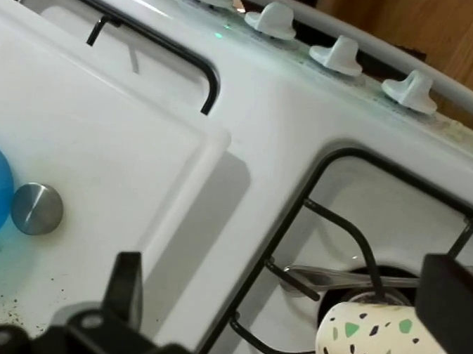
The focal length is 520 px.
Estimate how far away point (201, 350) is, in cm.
45.7
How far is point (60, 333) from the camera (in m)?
0.117
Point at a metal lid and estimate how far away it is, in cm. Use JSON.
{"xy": [37, 208], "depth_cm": 43.7}
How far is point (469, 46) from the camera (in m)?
1.218
